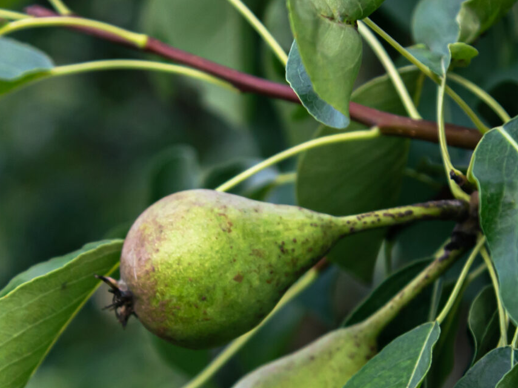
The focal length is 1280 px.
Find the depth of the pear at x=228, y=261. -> Approx. 27.0 cm
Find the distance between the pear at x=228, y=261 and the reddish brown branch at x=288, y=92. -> Approx. 7.2 cm
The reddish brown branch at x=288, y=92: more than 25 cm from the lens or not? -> Yes
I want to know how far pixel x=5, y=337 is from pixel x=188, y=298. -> Approx. 4.4 cm
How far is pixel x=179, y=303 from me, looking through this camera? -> Approx. 26.7 cm
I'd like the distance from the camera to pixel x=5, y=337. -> Approx. 28.1 cm
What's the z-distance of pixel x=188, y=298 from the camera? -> Approx. 26.7 cm
